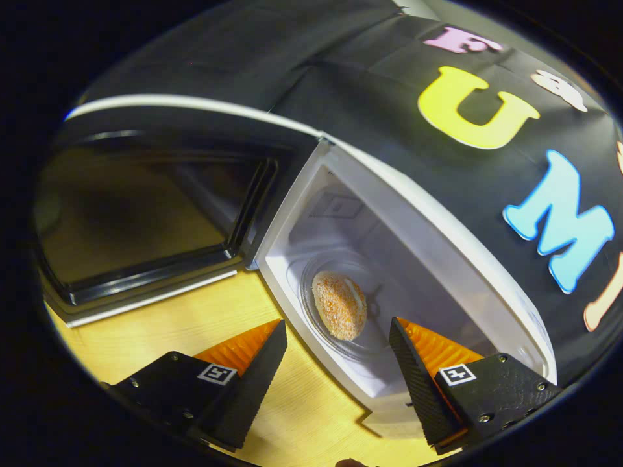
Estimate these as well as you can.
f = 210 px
Tell me whether pixel (225,205) is closer to the camera than pixel (255,115).
no

Less than 7 cm from the camera: is that where pixel (247,337) is?
no

Give me the range from the camera to pixel (329,346). In cm, please.
Pixel (329,346) sits about 22.6 cm away.

Camera distance of pixel (277,112)? In cm, please.
Somewhere near 69.5 cm.

Give me the depth of pixel (471,165). In cm, please.
Around 38.3 cm.

So how far away from us is pixel (222,307) in this picture? In cm, please.
Its depth is about 24.5 cm.

